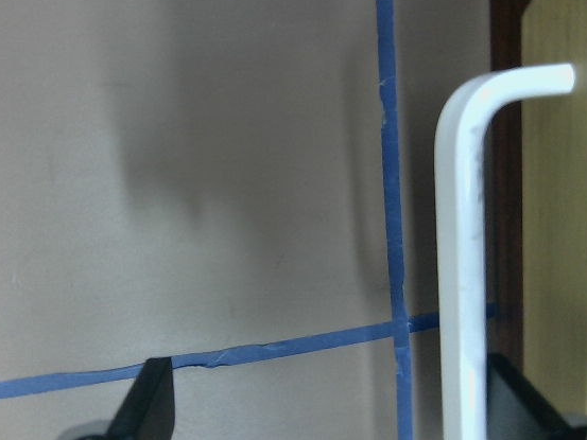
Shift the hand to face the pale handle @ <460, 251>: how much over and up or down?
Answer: 4.4 cm right, then 3.8 cm up.
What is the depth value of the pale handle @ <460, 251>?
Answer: Around 15.7 cm.
